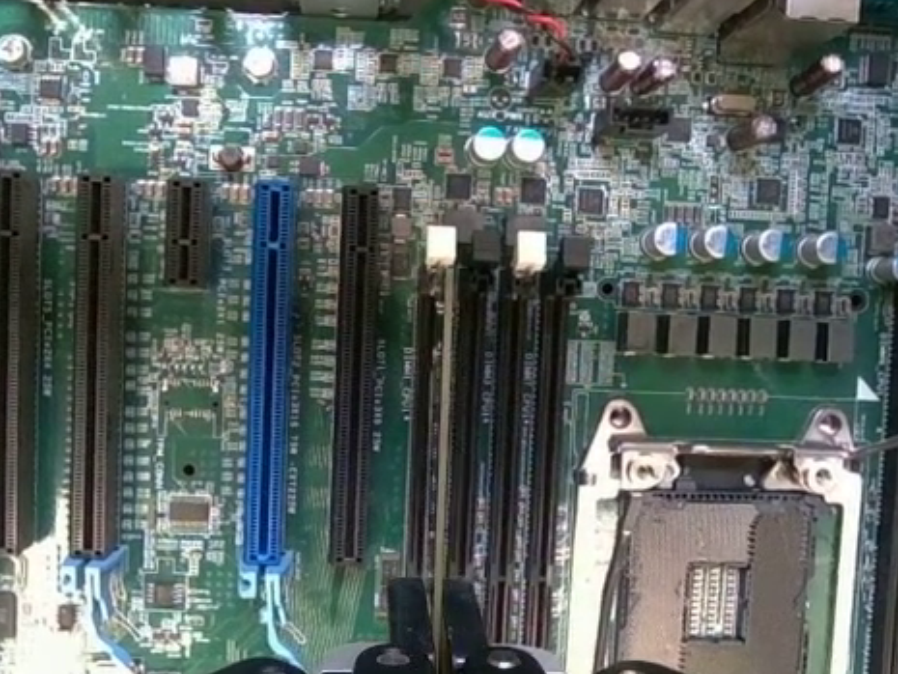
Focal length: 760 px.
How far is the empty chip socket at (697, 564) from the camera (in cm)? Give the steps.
Real size ≈ 7.7 cm
Edges: (572, 558), (858, 572)
Apparent size = √((858 − 572)² + (572 − 558)²) = 286 px
Distance from the camera = focal length × real size ÷ apparent size = 760 × 7.7 ÷ 286 = 20.5 cm
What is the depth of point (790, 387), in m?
0.195
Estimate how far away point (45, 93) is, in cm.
18.1
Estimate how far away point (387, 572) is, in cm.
19.1
